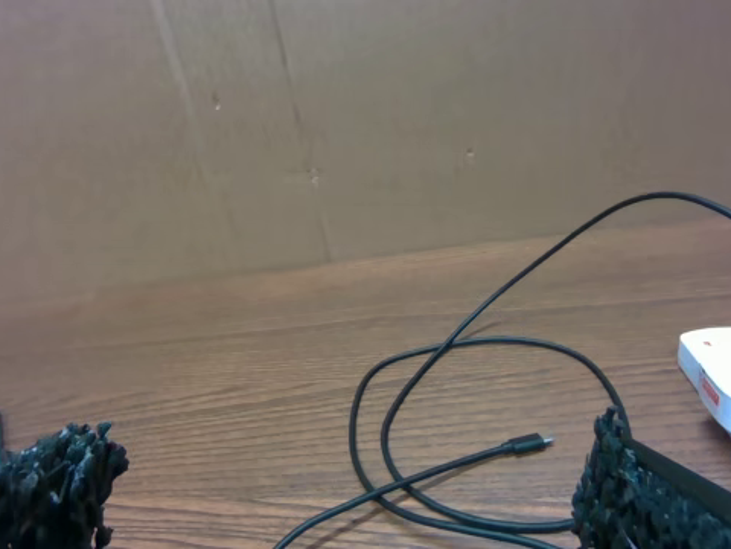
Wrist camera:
**For this image, is pixel <265, 471> less than 28 inches away from the camera? Answer in JSON.**
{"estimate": true}

**how far away is pixel <710, 360> from the camera in this shot
I need it in inches. Answer in JSON.**
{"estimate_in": 11.8}

**What is the distance between pixel <357, 342> and pixel <710, 360>, measured point to point in inches? Answer in JSON.**
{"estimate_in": 10.9}

**Which lies at the greater depth: pixel <676, 220> or pixel <357, 342>? Answer in JSON.**
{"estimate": "pixel <676, 220>"}

**Please estimate how far pixel <657, 101> lies from pixel <265, 471>. I need it in inches. Answer in JSON.**
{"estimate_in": 20.8}

**I need the actual distance from pixel <153, 104> to pixel <676, 220>, not the on-screen one. I need it in inches. Answer in JSON.**
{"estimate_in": 25.3}

**Estimate depth: pixel <153, 104>. I need it in inches. Answer in JSON.**
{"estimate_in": 24.1}

